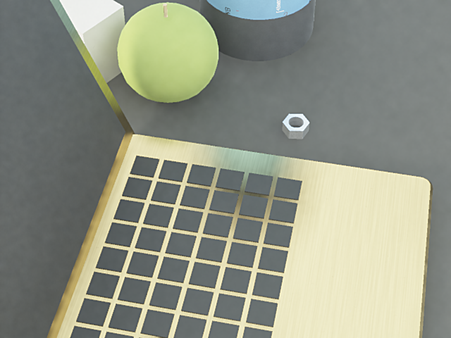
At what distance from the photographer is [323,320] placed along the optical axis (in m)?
0.520

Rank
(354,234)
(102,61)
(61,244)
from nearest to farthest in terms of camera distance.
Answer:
(61,244)
(354,234)
(102,61)

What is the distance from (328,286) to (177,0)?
29.9cm

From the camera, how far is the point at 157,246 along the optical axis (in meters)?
0.553

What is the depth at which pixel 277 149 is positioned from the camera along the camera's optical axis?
24.54 inches

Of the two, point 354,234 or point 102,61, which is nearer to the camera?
point 354,234

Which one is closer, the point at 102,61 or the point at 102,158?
the point at 102,158

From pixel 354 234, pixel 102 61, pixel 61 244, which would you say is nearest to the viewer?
pixel 61 244

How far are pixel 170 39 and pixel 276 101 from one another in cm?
9.5

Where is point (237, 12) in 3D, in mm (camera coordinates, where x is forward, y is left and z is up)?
(651, -8, 112)

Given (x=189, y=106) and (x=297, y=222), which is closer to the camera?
(x=297, y=222)

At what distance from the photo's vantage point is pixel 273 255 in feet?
1.800

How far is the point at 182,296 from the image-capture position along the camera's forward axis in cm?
53.1

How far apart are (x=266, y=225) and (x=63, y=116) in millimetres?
141

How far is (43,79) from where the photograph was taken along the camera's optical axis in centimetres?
51.9

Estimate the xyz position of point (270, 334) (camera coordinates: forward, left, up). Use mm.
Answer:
(513, -25, -94)

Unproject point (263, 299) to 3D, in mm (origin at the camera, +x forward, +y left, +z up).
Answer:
(529, -22, -76)

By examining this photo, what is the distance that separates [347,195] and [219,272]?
10.1cm

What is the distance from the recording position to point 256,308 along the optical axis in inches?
20.64

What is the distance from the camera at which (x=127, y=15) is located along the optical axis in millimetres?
718

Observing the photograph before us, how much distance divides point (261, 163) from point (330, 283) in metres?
0.102

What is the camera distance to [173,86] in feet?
2.023

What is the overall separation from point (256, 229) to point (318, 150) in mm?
91
